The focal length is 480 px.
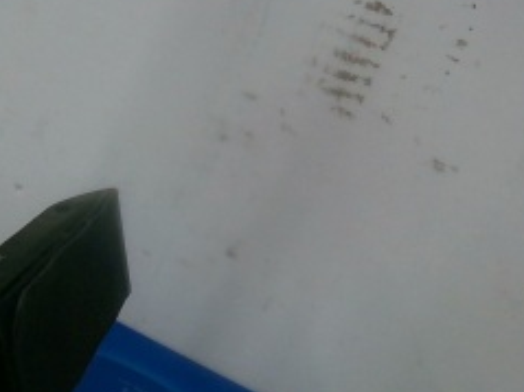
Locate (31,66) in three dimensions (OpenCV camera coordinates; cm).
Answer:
(-15.3, -8.7, 32.5)

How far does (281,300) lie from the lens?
1.034 ft

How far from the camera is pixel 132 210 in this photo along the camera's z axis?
325 millimetres

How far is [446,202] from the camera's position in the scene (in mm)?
292

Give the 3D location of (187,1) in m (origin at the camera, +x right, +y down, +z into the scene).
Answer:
(-0.047, -0.124, 0.303)

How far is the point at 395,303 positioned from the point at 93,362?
187 millimetres

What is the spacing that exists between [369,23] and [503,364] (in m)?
0.233

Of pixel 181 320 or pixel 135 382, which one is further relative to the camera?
pixel 181 320

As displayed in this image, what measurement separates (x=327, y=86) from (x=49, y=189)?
7.90 inches

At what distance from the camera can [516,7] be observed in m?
0.273

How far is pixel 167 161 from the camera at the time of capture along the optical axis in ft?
1.040

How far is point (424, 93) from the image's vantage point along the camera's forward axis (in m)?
0.287

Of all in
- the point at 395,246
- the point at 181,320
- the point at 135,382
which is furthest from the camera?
the point at 181,320

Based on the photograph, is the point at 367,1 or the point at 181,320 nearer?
the point at 367,1

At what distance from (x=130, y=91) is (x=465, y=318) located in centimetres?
26.2

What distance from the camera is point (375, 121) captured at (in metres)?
0.293

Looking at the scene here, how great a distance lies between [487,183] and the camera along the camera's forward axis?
287 millimetres

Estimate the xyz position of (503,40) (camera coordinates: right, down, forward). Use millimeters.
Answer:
(144, -93, 276)

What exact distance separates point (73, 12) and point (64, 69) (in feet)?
0.122

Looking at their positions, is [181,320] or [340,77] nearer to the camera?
[340,77]

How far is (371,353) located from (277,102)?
0.575ft

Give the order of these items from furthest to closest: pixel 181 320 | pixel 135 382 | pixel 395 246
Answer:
pixel 181 320 > pixel 395 246 > pixel 135 382

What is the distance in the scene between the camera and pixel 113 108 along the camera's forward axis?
31.9 centimetres
